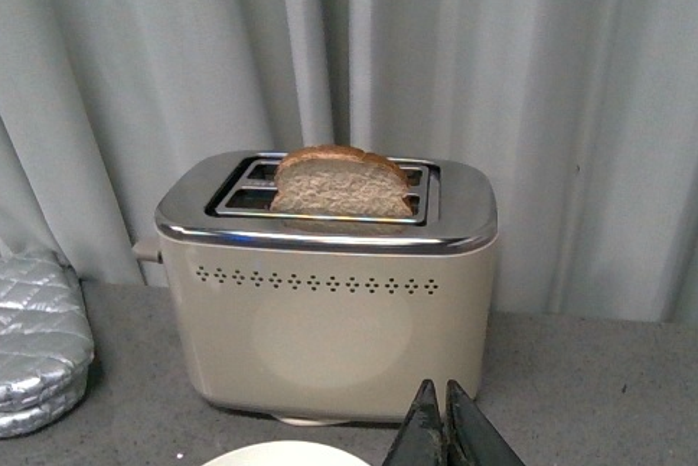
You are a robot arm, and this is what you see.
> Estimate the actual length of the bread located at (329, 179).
9 centimeters end to end.
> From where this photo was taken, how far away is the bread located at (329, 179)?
Looks like 39 centimeters.
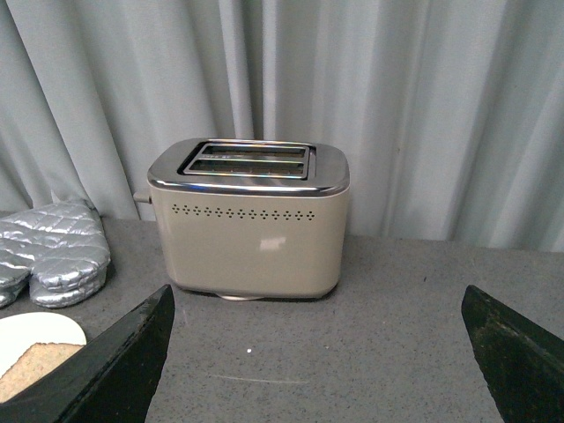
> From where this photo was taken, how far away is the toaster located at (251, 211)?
Looks like 41 centimeters.
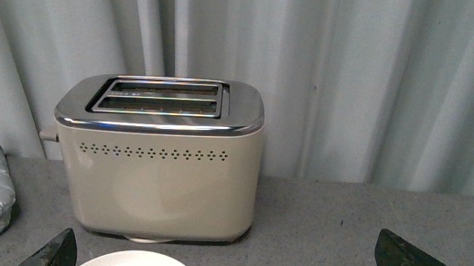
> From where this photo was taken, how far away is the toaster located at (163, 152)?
Looks like 41 centimeters.
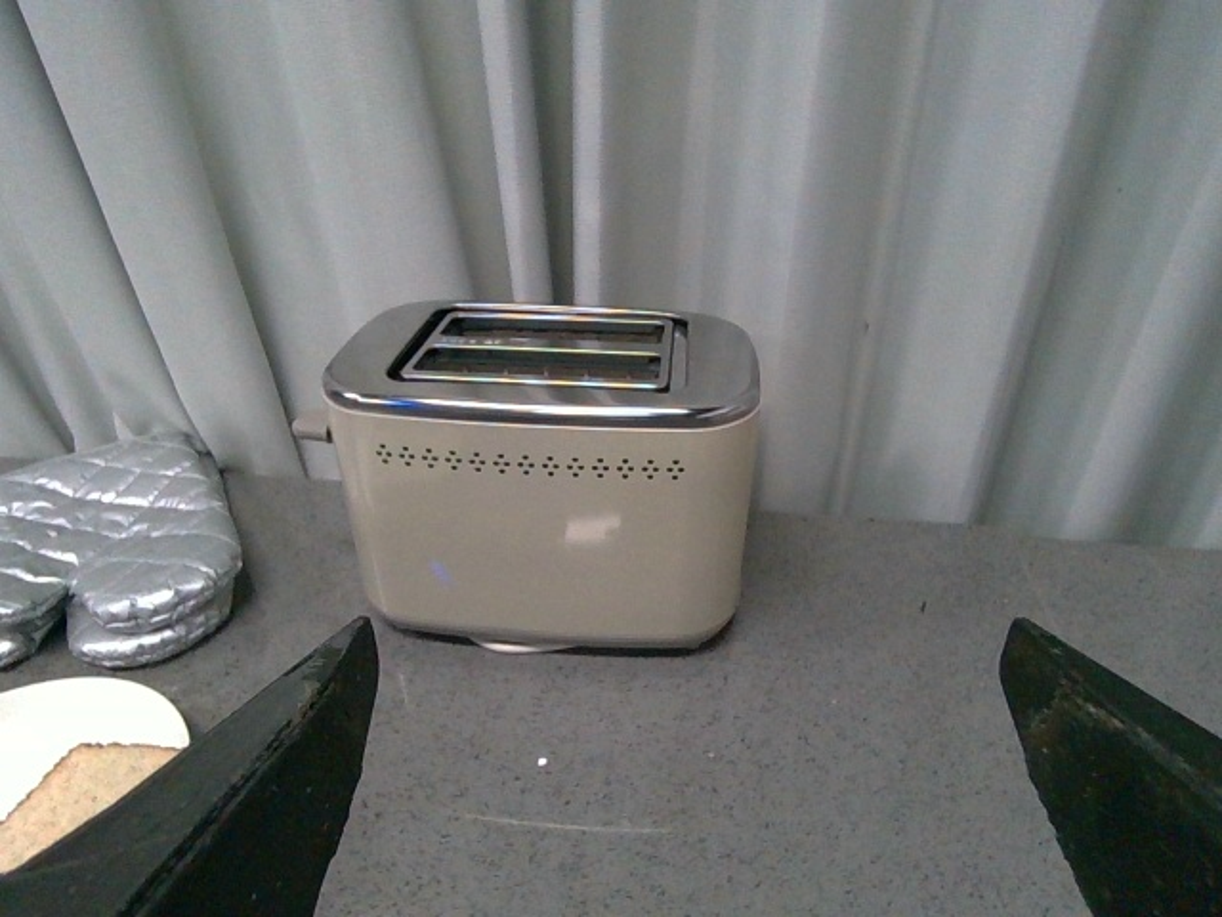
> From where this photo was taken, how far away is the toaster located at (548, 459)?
Looks like 41 centimeters.
